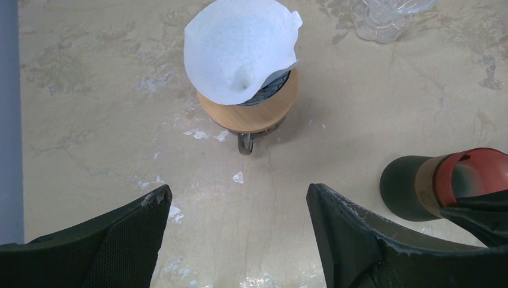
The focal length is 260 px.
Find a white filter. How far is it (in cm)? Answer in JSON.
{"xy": [242, 31], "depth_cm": 26.1}
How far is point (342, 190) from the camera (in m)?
0.378
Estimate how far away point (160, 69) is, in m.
0.424
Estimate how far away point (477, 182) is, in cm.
28.4
